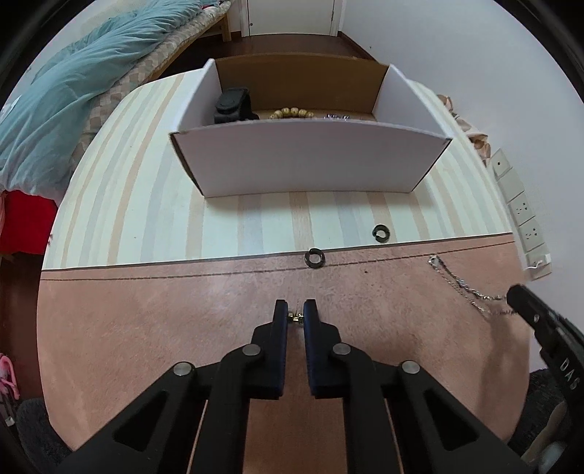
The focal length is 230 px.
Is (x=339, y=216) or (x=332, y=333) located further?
(x=339, y=216)

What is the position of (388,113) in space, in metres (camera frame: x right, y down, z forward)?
(0.097, -0.137, 0.185)

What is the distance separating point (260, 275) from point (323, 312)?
0.048 meters

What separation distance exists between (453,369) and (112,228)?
314 mm

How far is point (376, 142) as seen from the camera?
122mm

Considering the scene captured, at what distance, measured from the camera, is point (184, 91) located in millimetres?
234

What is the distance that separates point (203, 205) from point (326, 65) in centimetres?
17.6

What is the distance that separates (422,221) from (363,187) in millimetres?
60

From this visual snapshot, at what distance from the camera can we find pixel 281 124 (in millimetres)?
106

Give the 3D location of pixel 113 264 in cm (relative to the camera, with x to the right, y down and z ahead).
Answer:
(-15.1, 1.5, 14.3)

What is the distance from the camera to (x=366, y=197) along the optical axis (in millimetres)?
174

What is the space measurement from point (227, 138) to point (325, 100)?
0.149m

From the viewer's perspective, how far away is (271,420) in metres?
0.112

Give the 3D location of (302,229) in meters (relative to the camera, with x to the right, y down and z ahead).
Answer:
(0.006, -0.013, 0.161)

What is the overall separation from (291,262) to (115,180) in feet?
0.678

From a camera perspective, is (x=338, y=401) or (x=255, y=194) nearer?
(x=338, y=401)

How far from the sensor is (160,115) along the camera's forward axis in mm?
213

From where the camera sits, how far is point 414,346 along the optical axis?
0.132m

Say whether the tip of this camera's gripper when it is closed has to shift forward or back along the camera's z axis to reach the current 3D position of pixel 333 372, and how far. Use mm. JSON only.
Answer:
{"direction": "back", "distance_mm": 59}

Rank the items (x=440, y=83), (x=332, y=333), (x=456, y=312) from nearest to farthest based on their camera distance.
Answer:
1. (x=332, y=333)
2. (x=456, y=312)
3. (x=440, y=83)

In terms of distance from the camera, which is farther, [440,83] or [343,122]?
[440,83]

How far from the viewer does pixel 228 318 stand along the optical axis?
13.6 cm

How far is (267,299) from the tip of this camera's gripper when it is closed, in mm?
20

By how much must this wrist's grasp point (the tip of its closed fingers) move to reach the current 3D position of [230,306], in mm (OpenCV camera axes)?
(-41, 4, 8)

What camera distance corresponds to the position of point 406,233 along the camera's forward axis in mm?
164

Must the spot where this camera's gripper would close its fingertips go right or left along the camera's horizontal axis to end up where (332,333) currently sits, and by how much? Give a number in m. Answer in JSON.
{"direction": "right", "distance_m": 0.017}

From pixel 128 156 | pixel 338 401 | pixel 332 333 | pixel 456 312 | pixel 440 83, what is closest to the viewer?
pixel 332 333
